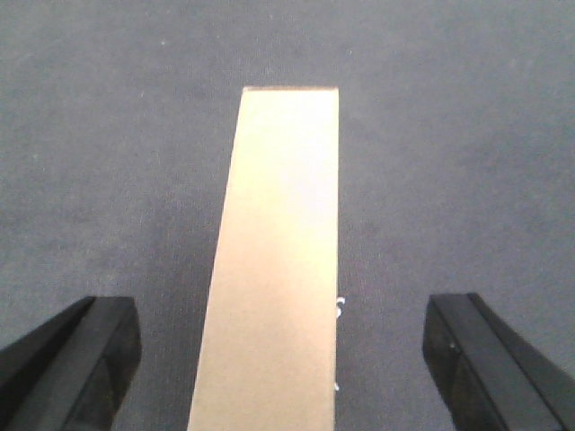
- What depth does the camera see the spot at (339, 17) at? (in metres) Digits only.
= 0.511
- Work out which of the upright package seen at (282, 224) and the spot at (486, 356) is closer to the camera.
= spot at (486, 356)
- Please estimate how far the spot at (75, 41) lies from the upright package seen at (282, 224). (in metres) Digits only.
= 0.418
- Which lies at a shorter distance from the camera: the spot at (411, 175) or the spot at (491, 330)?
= spot at (491, 330)
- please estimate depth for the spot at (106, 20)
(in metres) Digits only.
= 0.518
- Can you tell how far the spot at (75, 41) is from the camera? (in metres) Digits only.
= 0.500
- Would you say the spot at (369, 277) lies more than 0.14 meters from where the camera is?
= Yep
